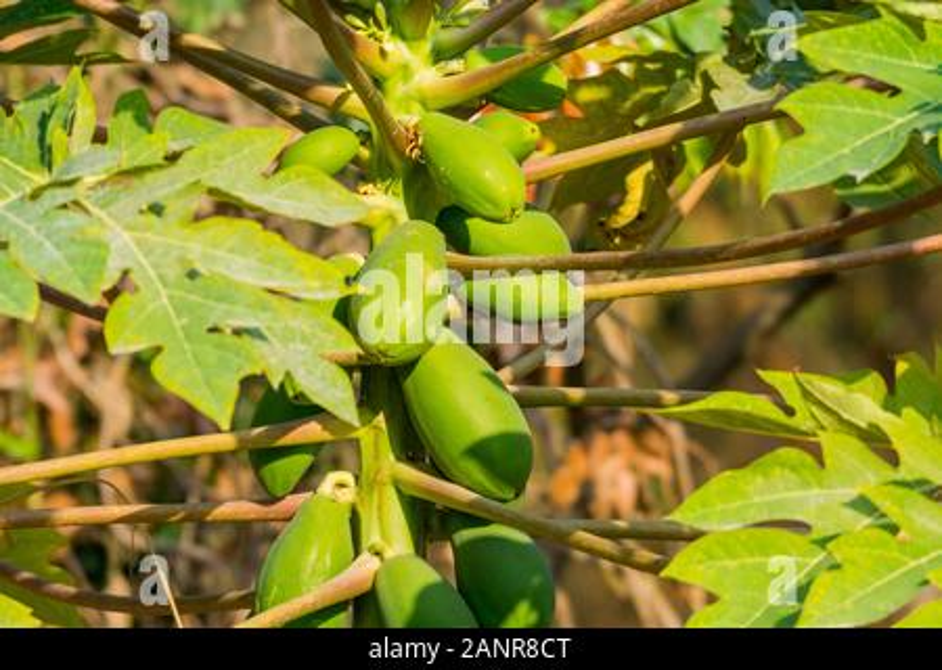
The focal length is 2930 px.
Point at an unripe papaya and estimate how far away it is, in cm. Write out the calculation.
Position in the image: (469, 421)
Endpoints: (425, 352), (518, 495)
Span in pixels = √((518 - 425)² + (495 - 352)²) = 171 px
Real span ≈ 17.2 cm
Depth = focal length · real span / span in pixels = 2930 · 17.2 / 171 = 294.7 cm
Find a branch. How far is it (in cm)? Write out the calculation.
Position in the image: (522, 520)
Endpoints: (392, 474), (662, 568)
Span in pixels = √((662 - 392)² + (568 - 474)²) = 286 px
Real span ≈ 29.1 cm
Depth = focal length · real span / span in pixels = 2930 · 29.1 / 286 = 298.1 cm
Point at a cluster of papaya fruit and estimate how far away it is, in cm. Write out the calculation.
Position in the image: (430, 380)
Endpoints: (392, 627), (488, 49)
Span in pixels = √((488 - 392)² + (627 - 49)²) = 586 px
Real span ≈ 60.1 cm
Depth = focal length · real span / span in pixels = 2930 · 60.1 / 586 = 300.5 cm
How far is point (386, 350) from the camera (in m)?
2.942
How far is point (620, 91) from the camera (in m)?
3.730
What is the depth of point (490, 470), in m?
2.973
